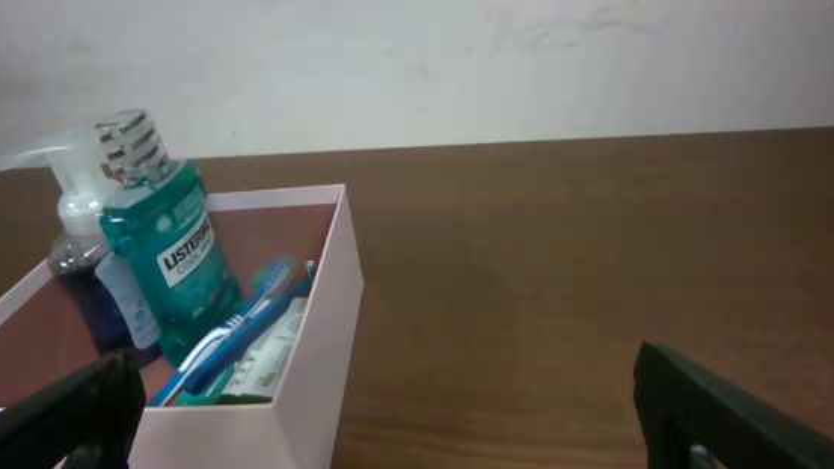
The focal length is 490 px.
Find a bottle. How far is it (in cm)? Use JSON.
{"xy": [157, 225], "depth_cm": 29.4}
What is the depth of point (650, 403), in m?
0.088
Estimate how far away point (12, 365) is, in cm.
29.2
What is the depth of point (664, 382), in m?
0.084
